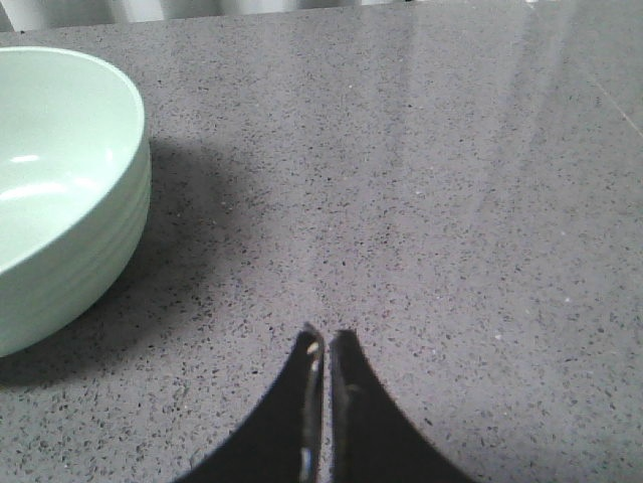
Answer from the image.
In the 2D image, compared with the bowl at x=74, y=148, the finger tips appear lower.
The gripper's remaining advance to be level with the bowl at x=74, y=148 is 23cm.
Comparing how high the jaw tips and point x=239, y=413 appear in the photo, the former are higher.
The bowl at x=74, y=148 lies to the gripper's left.
